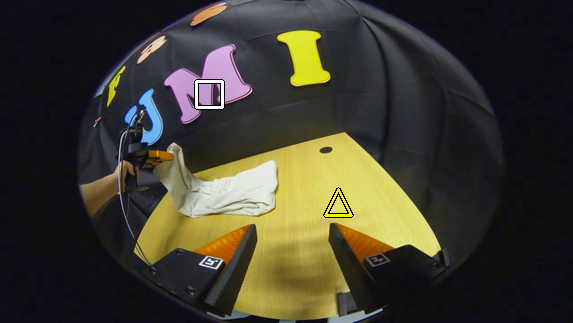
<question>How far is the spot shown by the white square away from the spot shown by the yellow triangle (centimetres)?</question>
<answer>65.6 centimetres</answer>
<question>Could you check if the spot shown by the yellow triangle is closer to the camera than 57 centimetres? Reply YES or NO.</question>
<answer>YES</answer>
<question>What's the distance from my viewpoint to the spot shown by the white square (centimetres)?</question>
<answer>46.9 centimetres</answer>
